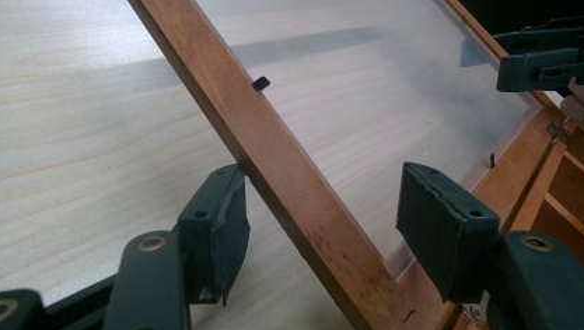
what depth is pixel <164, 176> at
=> I'd estimate 139 millimeters.
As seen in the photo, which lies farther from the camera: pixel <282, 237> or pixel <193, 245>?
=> pixel <282, 237>
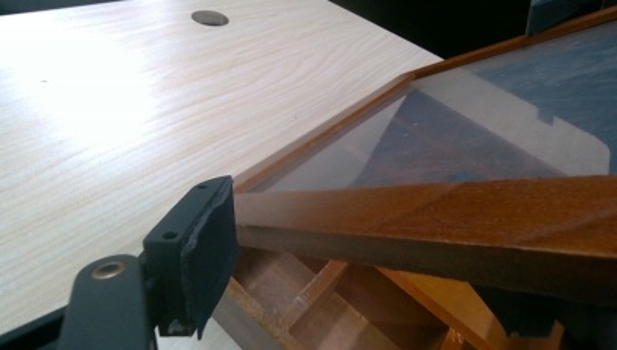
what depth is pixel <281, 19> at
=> I'd estimate 497 millimeters.
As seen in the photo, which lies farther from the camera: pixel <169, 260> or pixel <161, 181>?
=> pixel <161, 181>
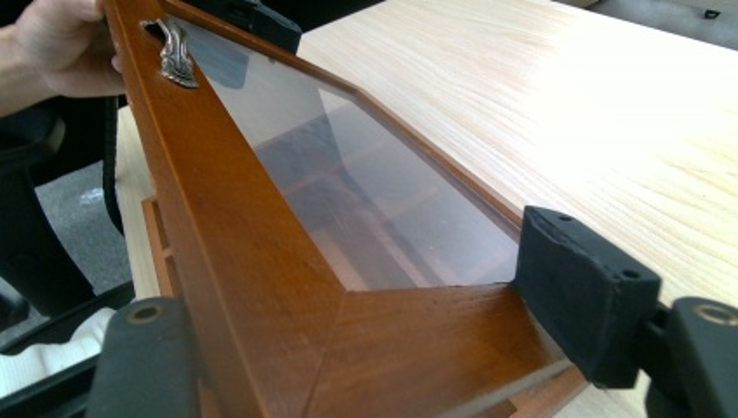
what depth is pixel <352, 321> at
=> I'd estimate 67 millimeters.
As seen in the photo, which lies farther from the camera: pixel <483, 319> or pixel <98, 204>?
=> pixel <98, 204>
